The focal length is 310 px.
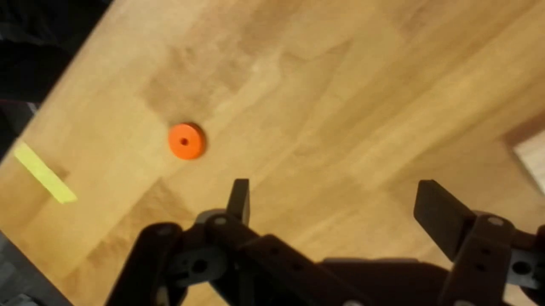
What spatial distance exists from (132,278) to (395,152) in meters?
0.25

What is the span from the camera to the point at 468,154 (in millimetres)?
269

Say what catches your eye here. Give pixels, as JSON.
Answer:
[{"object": "stand", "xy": [534, 157]}]

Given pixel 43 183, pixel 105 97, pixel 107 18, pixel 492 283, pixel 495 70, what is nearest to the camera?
pixel 492 283

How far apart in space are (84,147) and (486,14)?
0.41 meters

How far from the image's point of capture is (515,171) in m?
0.27

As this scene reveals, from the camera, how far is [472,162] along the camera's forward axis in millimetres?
270

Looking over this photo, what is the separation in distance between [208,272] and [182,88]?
235 millimetres

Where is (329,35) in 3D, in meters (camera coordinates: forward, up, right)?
(0.272, 0.104, 0.048)

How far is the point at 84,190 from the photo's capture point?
1.192 feet

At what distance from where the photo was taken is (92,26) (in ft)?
2.47

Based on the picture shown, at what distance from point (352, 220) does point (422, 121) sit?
0.366 feet

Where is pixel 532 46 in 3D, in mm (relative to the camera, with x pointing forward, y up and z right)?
(243, 85, 201)

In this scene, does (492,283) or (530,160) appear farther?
(530,160)

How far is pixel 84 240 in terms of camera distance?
38.0cm

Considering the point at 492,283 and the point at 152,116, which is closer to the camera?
the point at 492,283

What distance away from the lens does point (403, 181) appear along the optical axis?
11.22 inches

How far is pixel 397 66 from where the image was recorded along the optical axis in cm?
26.6
